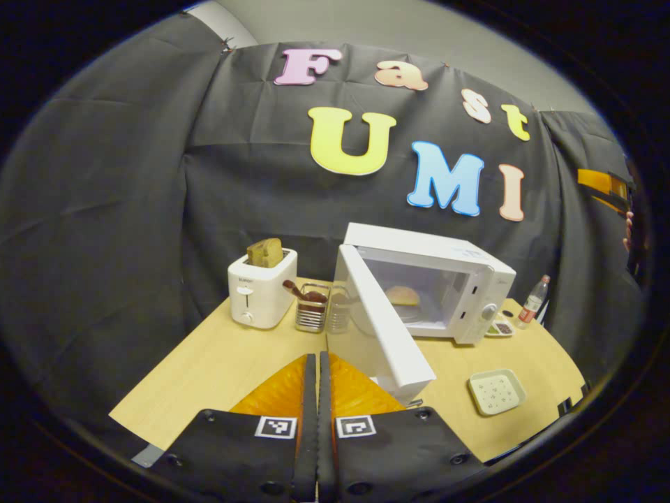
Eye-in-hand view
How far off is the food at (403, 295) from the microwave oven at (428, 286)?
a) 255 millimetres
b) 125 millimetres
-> b) 125 millimetres
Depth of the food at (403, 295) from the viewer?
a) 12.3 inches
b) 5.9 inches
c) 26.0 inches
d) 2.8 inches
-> c) 26.0 inches
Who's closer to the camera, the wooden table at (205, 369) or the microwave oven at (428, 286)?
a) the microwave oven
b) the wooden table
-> b) the wooden table
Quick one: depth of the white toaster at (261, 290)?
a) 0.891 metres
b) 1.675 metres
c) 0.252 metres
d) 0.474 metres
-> d) 0.474 metres
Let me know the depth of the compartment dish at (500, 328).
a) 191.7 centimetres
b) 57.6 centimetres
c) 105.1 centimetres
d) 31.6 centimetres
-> b) 57.6 centimetres
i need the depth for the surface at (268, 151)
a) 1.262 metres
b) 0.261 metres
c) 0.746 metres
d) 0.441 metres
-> c) 0.746 metres
